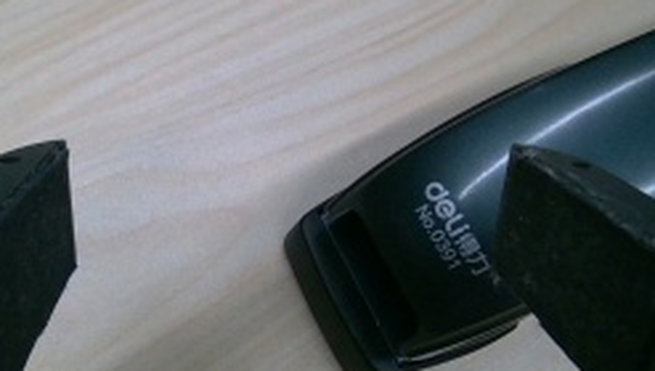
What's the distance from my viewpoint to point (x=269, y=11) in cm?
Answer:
Point (x=269, y=11) sits about 19.4 centimeters away.
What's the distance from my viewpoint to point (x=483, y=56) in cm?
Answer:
Point (x=483, y=56) sits about 20.9 centimeters away.
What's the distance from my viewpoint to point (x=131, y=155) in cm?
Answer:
Point (x=131, y=155) sits about 16.1 centimeters away.
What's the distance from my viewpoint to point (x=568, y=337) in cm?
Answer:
Point (x=568, y=337) sits about 9.2 centimeters away.
